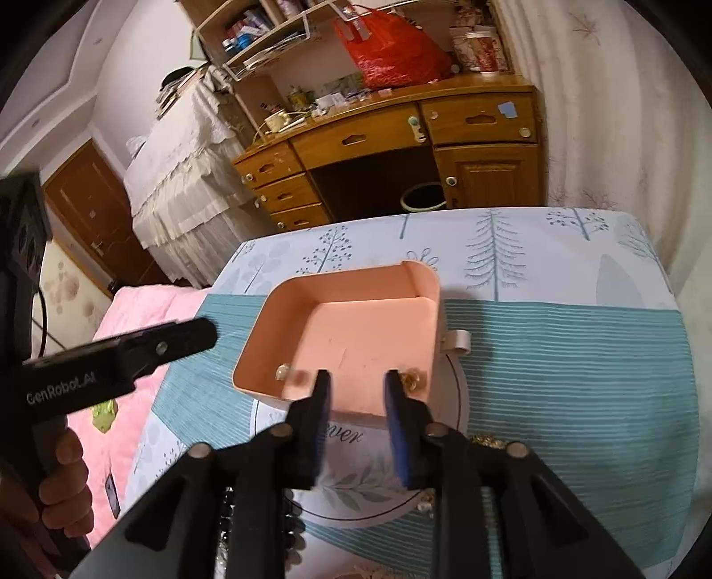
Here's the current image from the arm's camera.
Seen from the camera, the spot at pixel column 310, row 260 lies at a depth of 367 mm.
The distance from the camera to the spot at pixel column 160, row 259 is 1905 mm.
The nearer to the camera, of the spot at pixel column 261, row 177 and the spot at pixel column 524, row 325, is the spot at pixel column 524, row 325.
